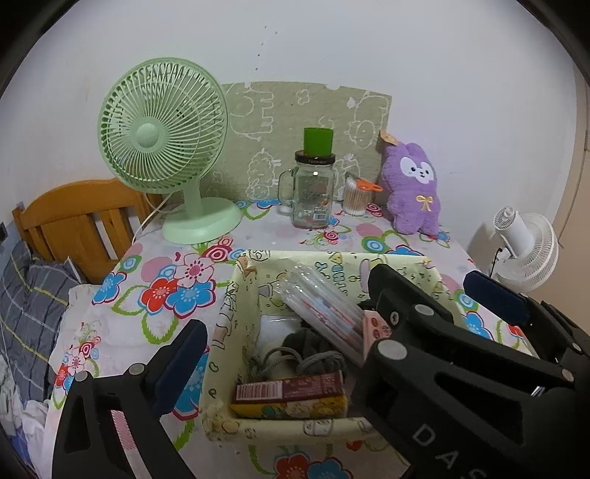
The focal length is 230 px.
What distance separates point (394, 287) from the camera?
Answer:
approximately 9.2 cm
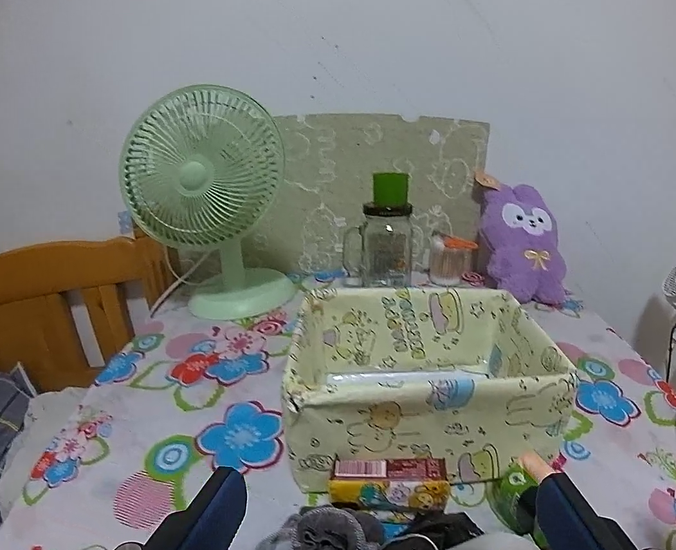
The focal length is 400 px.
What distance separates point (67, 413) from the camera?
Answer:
approximately 48.7 cm
